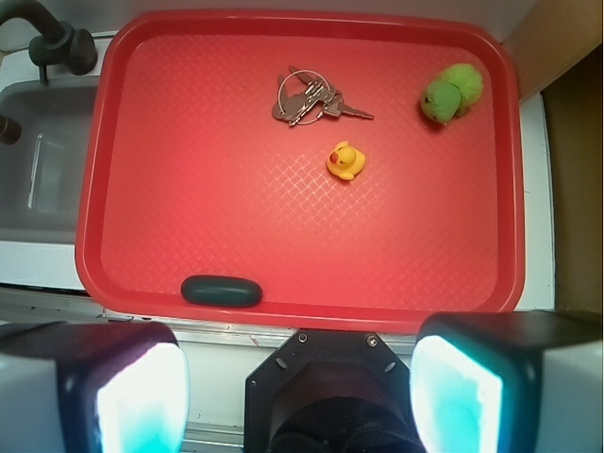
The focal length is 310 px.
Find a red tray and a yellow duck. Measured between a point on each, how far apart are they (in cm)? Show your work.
Red tray: at (94, 236), depth ~ 30.0 cm
Yellow duck: at (346, 161), depth ~ 29.2 cm
Offset in the image plane ~ 25.6 cm
Depth offset = 30.0 - 29.2 = 0.8 cm
Total distance = sqrt(offset in the image plane**2 + depth offset**2) = sqrt(25.6**2 + 0.8**2) = 25.6 cm
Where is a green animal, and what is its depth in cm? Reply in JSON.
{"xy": [452, 94], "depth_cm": 28.6}
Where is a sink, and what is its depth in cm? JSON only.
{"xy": [42, 161], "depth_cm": 32.5}
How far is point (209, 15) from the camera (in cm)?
30.2
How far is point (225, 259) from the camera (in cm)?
30.0
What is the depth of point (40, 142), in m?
0.325
